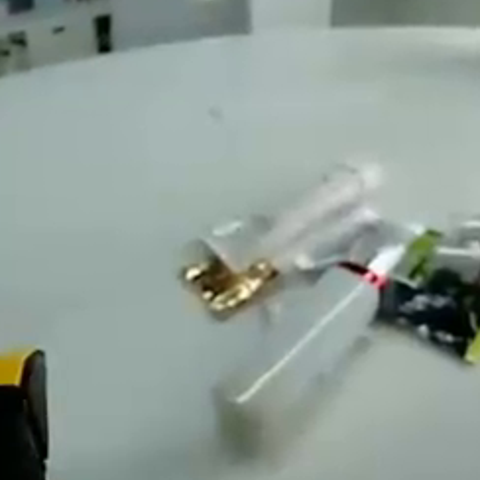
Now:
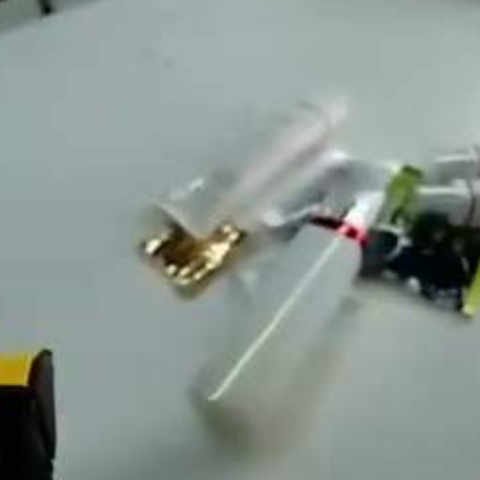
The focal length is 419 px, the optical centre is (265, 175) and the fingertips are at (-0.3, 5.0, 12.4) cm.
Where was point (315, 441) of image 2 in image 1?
[323, 458]
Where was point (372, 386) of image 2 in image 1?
[378, 415]
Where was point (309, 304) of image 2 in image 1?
[327, 338]
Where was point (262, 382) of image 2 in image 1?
[280, 401]
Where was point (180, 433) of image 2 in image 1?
[198, 438]
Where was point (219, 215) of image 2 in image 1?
[255, 254]
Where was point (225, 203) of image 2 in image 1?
[261, 245]
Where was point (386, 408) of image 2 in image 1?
[389, 434]
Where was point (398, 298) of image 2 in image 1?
[408, 340]
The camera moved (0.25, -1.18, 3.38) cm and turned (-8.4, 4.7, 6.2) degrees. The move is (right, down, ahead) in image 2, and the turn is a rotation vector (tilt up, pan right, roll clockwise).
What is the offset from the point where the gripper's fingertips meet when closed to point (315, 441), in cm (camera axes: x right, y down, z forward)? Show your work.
In image 1: (323, 458)
Lens distortion: too large to triangulate
Depth ≈ 17.5 cm
Right of the camera ≈ 2.5 cm
Down from the camera ≈ 13.1 cm
From the fingertips = (right, down, depth) − fingertips = (2.5, 13.1, 17.5) − (-0.3, 5.0, 12.4) = (2.8, 8.1, 5.1) cm
Between the fingers? no
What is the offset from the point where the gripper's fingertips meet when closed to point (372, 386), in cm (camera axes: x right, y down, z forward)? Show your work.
In image 1: (378, 415)
Lens distortion: too large to triangulate
Depth ≈ 19.7 cm
Right of the camera ≈ 5.7 cm
Down from the camera ≈ 11.2 cm
From the fingertips = (right, down, depth) − fingertips = (5.7, 11.2, 19.7) − (-0.3, 5.0, 12.4) = (6.0, 6.2, 7.3) cm
Between the fingers? no
